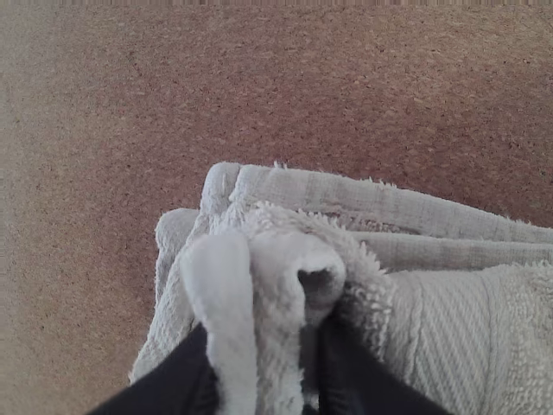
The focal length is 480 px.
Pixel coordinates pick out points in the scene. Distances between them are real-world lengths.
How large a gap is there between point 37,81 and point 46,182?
0.052m

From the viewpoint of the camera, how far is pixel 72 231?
0.174m

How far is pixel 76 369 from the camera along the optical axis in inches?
6.83

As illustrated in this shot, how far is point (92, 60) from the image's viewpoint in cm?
17.6

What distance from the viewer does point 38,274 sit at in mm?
181

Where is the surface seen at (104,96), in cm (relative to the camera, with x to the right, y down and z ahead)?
(-7.1, -4.8, 17.2)

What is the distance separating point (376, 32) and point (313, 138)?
4.1 centimetres

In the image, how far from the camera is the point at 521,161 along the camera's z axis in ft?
0.406

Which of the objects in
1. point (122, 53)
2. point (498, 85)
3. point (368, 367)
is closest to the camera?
point (368, 367)

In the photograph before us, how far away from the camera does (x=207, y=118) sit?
0.156 m

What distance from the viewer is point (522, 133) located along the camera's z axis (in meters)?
0.124

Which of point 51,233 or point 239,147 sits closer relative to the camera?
point 239,147

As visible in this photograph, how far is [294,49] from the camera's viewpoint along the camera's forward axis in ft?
0.483

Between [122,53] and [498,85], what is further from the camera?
[122,53]

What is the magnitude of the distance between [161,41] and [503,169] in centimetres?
12.9

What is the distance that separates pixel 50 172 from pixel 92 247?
41 millimetres

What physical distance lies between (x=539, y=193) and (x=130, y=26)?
0.163 m

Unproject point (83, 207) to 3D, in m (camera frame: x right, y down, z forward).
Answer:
(-0.078, -0.004, 0.173)

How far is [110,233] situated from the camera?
16.8 centimetres

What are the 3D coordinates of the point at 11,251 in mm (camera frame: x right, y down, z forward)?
(-127, 15, 188)

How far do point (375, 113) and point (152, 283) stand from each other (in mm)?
94

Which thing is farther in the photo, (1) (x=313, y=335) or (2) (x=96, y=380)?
(2) (x=96, y=380)

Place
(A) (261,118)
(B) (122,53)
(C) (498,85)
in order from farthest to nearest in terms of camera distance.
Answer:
(B) (122,53)
(A) (261,118)
(C) (498,85)
